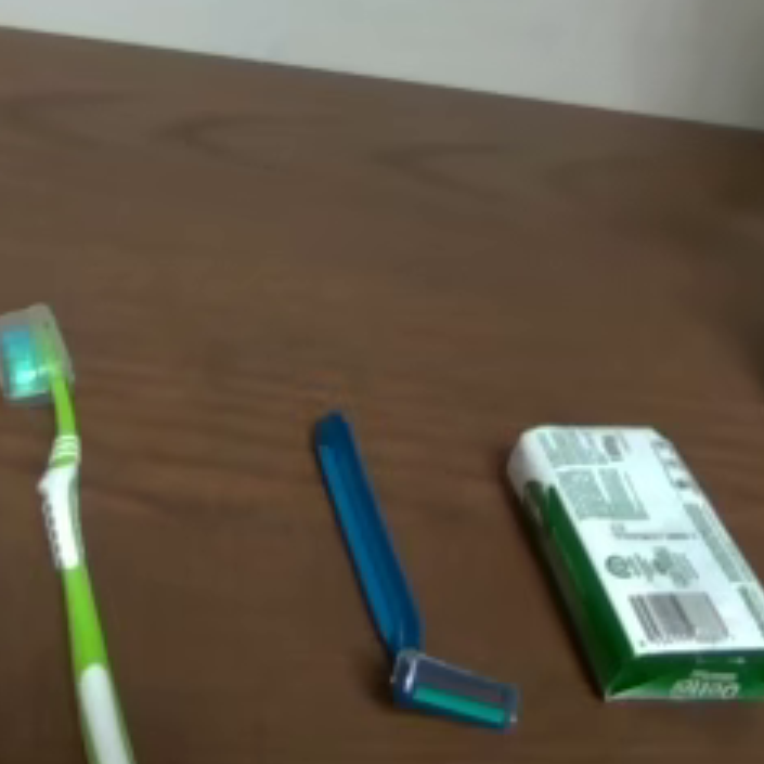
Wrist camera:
Input: length the small green box please
Give it in cm. Round it.
Output: 9 cm
Input: Out of the green toothbrush and the small green box, which one is the farther away?
Output: The green toothbrush
